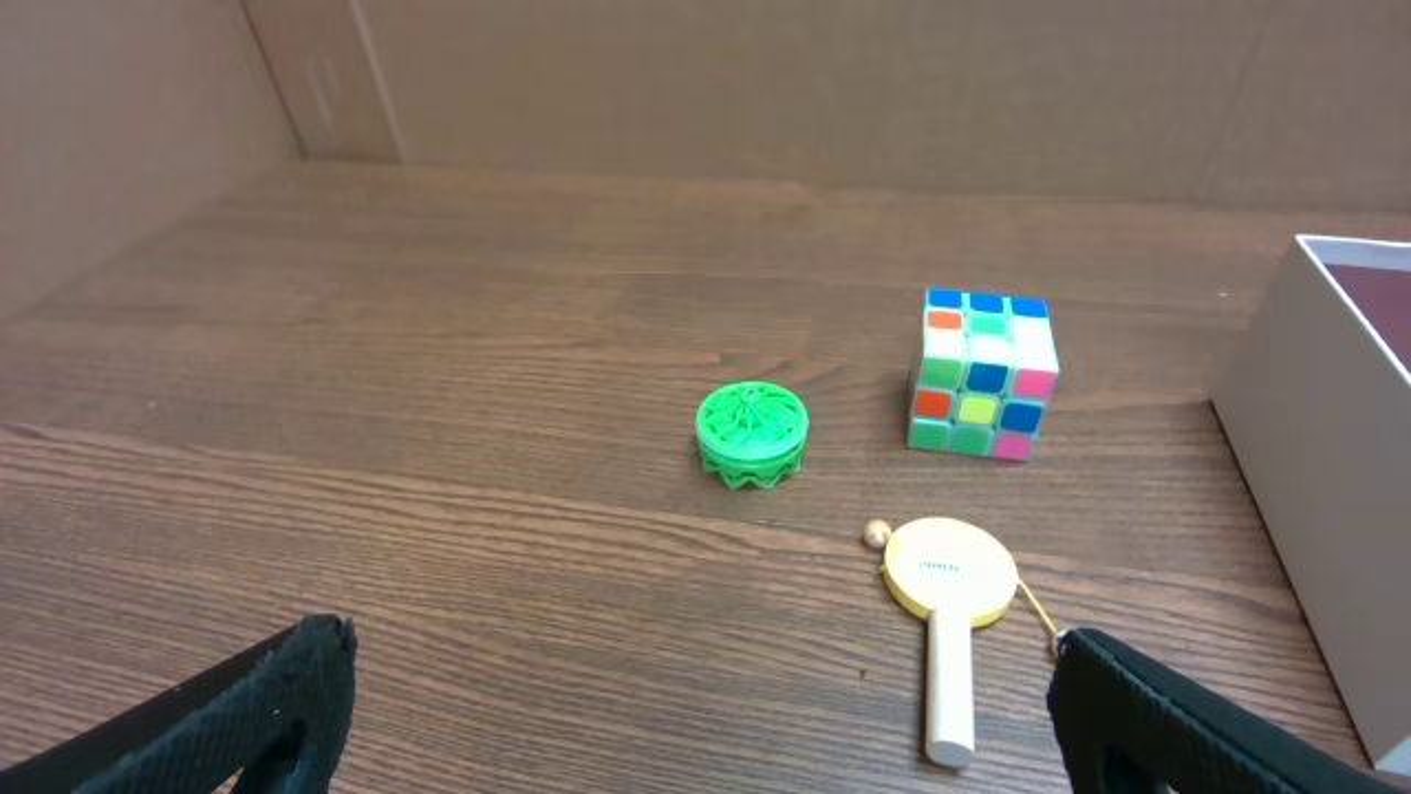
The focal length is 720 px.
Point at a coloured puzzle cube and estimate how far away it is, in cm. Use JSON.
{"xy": [986, 362], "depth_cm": 30.5}
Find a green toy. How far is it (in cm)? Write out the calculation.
Location: (752, 417)
Edge pixels: (697, 435), (805, 435)
Size in the image = 805 - 697 = 108 px
True size ≈ 4.8 cm
Distance = focal length · true size / size in the image = 720 · 4.8 / 108 = 32.0 cm
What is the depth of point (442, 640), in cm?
27.3
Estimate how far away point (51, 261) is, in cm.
49.8
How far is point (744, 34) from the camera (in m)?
0.537
